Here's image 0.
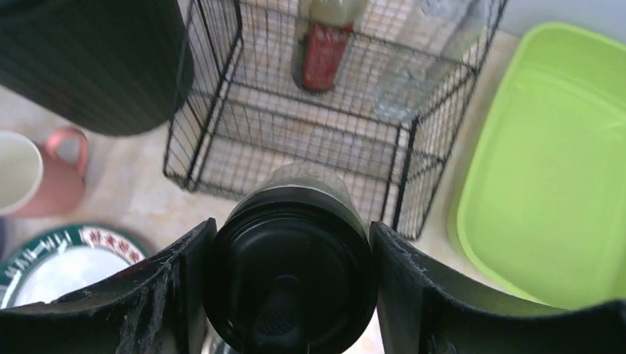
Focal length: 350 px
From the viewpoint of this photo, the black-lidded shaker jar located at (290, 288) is 11.0 cm away.
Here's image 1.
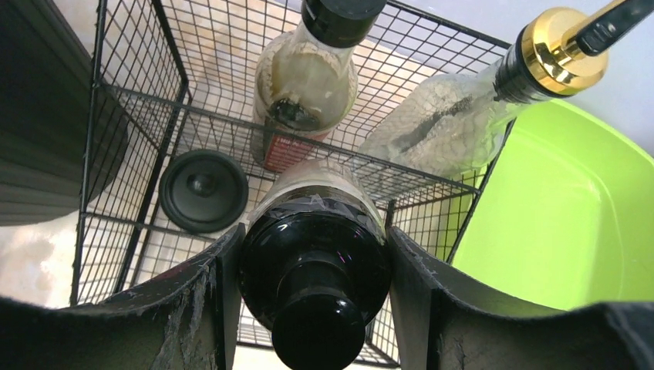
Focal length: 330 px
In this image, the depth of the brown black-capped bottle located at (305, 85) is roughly 19.2 cm.
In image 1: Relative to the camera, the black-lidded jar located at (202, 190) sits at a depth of 23.2 cm.
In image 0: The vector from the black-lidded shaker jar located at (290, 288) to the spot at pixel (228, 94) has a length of 41.3 cm.
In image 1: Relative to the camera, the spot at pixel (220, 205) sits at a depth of 23.4 cm.
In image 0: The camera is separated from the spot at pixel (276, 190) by 12.6 cm.
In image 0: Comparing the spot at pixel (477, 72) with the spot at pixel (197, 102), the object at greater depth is the spot at pixel (197, 102).
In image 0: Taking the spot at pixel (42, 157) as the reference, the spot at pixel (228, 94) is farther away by 14.0 cm.
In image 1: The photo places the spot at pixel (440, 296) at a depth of 8.1 cm.
